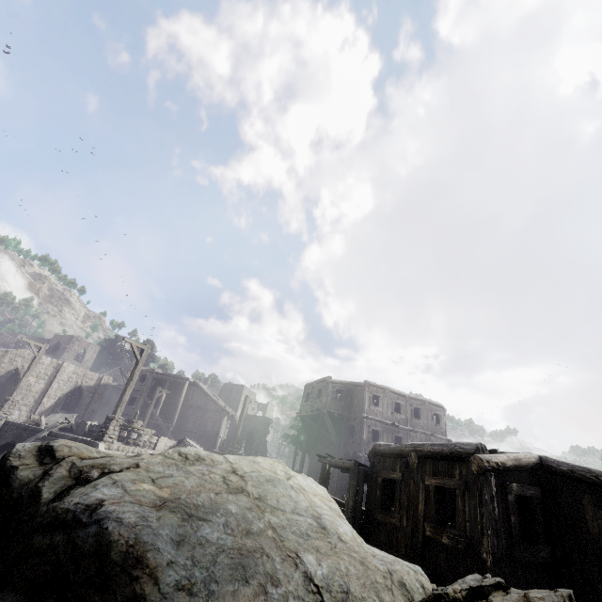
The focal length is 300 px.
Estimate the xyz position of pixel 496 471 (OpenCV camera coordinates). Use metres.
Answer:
(4.88, 4.27, 7.52)

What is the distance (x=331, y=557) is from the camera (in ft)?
14.1

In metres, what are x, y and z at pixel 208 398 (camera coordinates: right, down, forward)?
(-11.87, 12.47, 38.56)

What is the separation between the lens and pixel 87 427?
17.4 m

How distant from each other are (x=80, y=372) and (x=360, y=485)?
125ft

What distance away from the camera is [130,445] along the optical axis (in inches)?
683

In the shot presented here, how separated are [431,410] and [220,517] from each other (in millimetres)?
27735

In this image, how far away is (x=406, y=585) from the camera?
4.52 metres

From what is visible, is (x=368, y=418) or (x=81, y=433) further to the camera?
(x=368, y=418)

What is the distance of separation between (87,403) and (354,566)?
42590mm

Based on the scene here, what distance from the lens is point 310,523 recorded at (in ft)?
16.0

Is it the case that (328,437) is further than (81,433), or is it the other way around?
(328,437)

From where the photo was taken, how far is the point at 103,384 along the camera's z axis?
3797cm

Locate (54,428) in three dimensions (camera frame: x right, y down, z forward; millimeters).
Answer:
(-14253, 7357, 17375)

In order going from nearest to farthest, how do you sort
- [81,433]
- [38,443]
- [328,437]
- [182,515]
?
[182,515]
[38,443]
[81,433]
[328,437]

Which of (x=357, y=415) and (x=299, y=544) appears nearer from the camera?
(x=299, y=544)

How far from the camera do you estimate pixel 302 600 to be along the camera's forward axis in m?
3.56

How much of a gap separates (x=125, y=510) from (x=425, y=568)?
800 cm

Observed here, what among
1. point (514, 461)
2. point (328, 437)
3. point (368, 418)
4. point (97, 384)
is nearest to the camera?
point (514, 461)

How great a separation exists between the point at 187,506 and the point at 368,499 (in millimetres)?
8930

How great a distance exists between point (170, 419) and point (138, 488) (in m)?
38.3

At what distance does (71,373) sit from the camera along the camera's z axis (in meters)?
35.2

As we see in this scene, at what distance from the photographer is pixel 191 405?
38.1 metres
